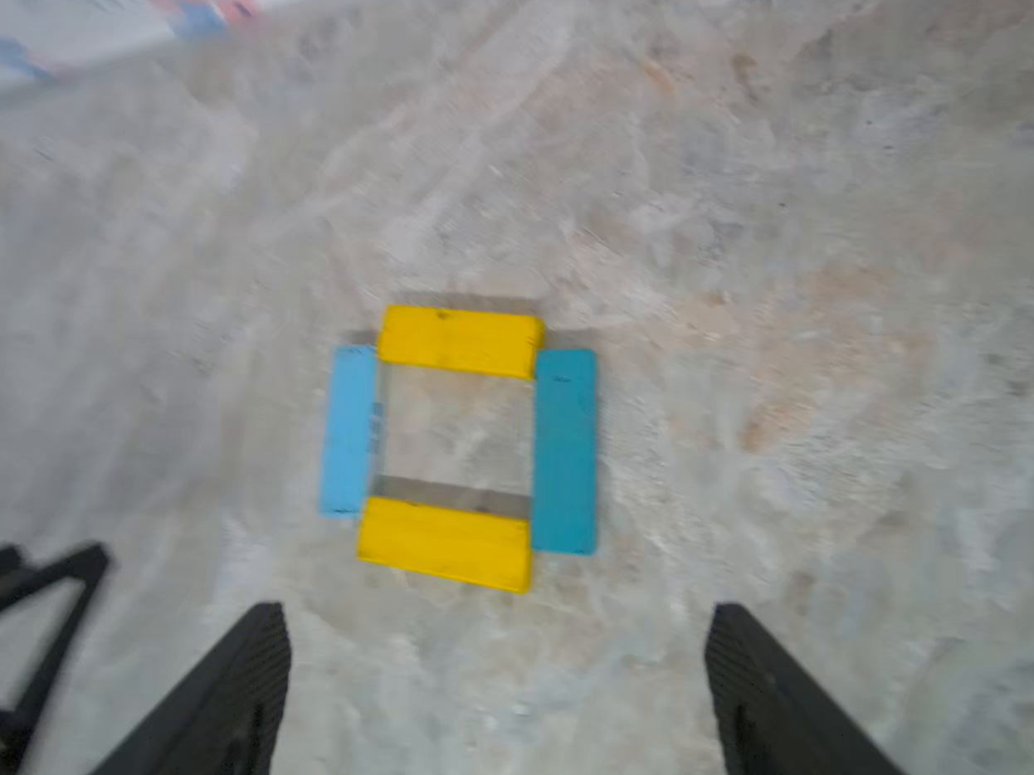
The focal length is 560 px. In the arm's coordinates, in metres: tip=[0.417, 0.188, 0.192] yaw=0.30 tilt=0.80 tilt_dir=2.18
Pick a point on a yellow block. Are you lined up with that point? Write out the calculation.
Yellow block: at (457, 545)
Where the gripper would land if lowered straight down: (623, 549)
Error right in the picture ≈ -0.077 m
Error up in the picture ≈ 0.000 m
Picture right, in the arm's axes = (cos(yaw), sin(yaw)) = (cos(0.30), sin(0.30)) = (0.955, 0.296)
Picture up, in the arm's axes = (-sin(yaw), cos(yaw)) = (-0.296, 0.955)
Move = error right × picture right + error up × picture up = -0.077 × (0.955, 0.296) + 0.000 × (-0.296, 0.955) = (-0.074, -0.023) m
Target = tip + move = (0.417, 0.188) + (-0.074, -0.023) = (0.343, 0.165) m
Length of the move = √((-0.074)² + (-0.023)²) = 0.077 m
Lined up (within 0.02 m)? 0.077 ≥ 0.02, so no
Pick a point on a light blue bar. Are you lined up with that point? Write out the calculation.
Light blue bar: at (352, 389)
Where the gripper would land if lowered straight down: (623, 549)
Error right in the picture ≈ -0.143 m
Error up in the picture ≈ 0.075 m
Picture right, in the arm's axes = (cos(yaw), sin(yaw)) = (cos(0.30), sin(0.30)) = (0.955, 0.296)
Picture up, in the arm's axes = (-sin(yaw), cos(yaw)) = (-0.296, 0.955)
Move = error right × picture right + error up × picture up = -0.143 × (0.955, 0.296) + 0.075 × (-0.296, 0.955) = (-0.159, 0.029) m
Target = tip + move = (0.417, 0.188) + (-0.159, 0.029) = (0.258, 0.217) m
Length of the move = √((-0.159)² + 0.029²) = 0.162 m
Lined up (within 0.02 m)? 0.162 ≥ 0.02, so no
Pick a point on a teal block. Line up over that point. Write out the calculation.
Teal block: at (568, 368)
Where the gripper would land if lowered straight down: (623, 549)
Error right in the picture ≈ -0.021 m
Error up in the picture ≈ 0.079 m
Picture right, in the arm's axes = (cos(yaw), sin(yaw)) = (cos(0.30), sin(0.30)) = (0.955, 0.296)
Picture up, in the arm's axes = (-sin(yaw), cos(yaw)) = (-0.296, 0.955)
Move = error right × picture right + error up × picture up = -0.021 × (0.955, 0.296) + 0.079 × (-0.296, 0.955) = (-0.043, 0.069) m
Target = tip + move = (0.417, 0.188) + (-0.043, 0.069) = (0.374, 0.257) m
Length of the move = √((-0.043)² + 0.069²) = 0.081 m
Already lined up (within 0.02 m)? 0.081 ≥ 0.02, so no
